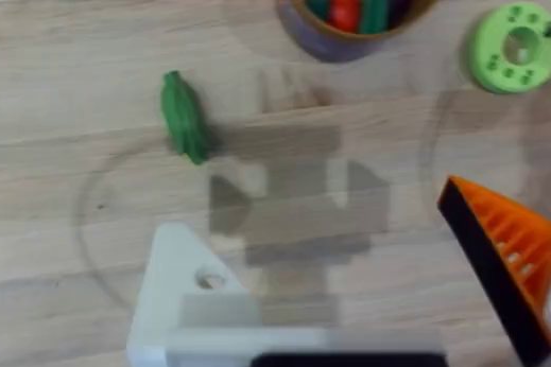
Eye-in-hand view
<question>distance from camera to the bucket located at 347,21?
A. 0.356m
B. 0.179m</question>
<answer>A. 0.356m</answer>
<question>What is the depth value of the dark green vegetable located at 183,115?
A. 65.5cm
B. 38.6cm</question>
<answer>B. 38.6cm</answer>
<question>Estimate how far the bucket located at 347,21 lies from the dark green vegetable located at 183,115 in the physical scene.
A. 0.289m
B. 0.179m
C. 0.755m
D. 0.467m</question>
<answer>B. 0.179m</answer>
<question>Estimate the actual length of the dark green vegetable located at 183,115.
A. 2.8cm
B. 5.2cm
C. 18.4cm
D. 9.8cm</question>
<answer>D. 9.8cm</answer>
